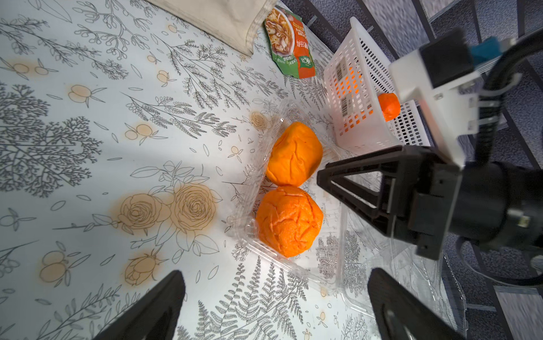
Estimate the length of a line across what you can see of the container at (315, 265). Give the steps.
True span ≈ 24.4 cm
Edge pixels: (286, 270), (297, 106)
Span in pixels = √((297 − 286)² + (270 − 106)²) = 164 px
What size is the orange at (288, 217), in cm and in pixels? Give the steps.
True span ≈ 6.0 cm
Edge pixels: (270, 246), (306, 192)
Span in pixels = √((306 − 270)² + (246 − 192)²) = 65 px
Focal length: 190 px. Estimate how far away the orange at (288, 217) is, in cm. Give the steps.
Depth = focal length × true span ÷ span in pixels = 190 × 6.0 ÷ 65 = 17.5 cm
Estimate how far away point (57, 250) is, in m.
0.117
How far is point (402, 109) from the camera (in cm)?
56.3
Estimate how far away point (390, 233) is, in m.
0.158
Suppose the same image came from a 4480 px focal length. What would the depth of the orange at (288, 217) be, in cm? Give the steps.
Depth = focal length × true span ÷ span in pixels = 4480 × 6.0 ÷ 65 = 413.5 cm
